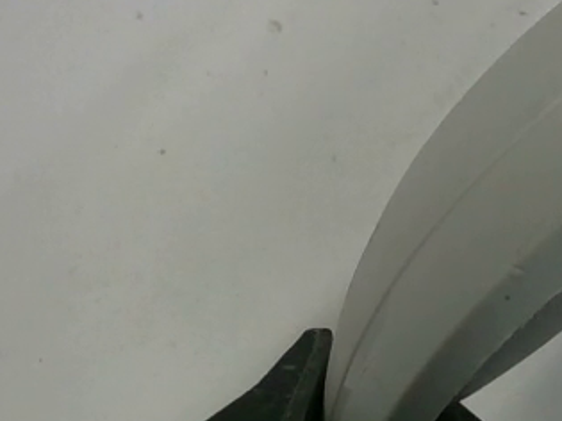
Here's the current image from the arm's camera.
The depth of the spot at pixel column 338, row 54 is 41 cm.
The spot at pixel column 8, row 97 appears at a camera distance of 45 cm.
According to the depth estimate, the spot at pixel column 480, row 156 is 9 cm from the camera.
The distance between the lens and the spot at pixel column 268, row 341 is 41 cm.
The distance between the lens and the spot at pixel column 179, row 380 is 42 cm.
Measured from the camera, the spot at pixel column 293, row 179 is 41 cm away.
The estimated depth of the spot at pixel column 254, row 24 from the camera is 42 cm.
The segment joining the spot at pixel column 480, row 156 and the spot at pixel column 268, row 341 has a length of 33 cm.
